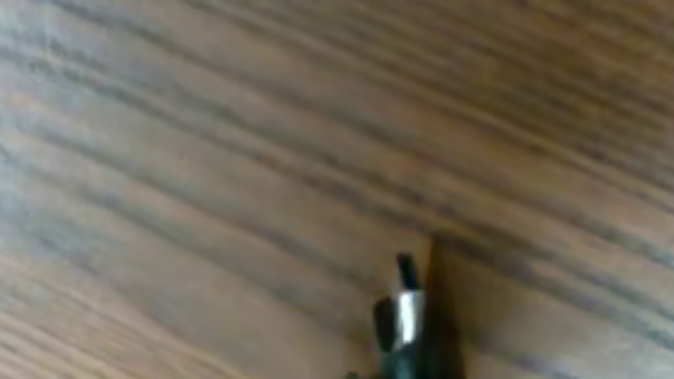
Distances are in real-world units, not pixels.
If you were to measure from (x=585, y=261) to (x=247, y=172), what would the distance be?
1.65 inches

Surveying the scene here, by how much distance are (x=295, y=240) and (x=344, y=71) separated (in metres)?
0.023

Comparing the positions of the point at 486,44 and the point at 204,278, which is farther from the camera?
the point at 204,278

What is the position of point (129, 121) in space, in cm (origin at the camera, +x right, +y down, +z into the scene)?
(-2.5, -0.8, 9.9)

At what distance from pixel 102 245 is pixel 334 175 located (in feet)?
0.111

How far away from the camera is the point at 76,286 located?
111 mm

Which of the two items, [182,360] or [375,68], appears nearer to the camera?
[375,68]

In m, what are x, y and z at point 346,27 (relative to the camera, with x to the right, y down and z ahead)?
(0.001, -0.018, 0.087)

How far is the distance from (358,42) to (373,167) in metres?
0.015

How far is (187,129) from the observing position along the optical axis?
0.318 feet

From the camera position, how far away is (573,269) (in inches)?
3.62

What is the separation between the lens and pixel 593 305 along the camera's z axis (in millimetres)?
93

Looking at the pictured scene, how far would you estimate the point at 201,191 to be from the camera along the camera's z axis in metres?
0.100

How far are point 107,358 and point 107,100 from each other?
0.038 m

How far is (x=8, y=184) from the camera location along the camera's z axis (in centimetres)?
10.7

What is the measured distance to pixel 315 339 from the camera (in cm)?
10.5

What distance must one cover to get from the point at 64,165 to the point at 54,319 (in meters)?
0.024

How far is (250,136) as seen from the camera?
9.5cm

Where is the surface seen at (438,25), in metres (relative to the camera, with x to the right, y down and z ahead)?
(0.011, -0.018, 0.084)

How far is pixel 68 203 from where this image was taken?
0.106m
